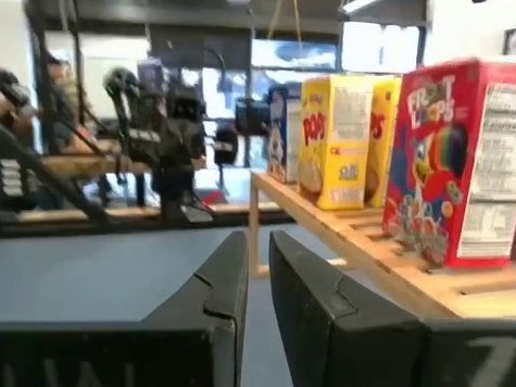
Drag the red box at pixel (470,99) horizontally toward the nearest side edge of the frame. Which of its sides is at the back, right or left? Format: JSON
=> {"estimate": "left"}
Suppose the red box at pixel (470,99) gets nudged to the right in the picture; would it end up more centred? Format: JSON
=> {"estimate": "no"}
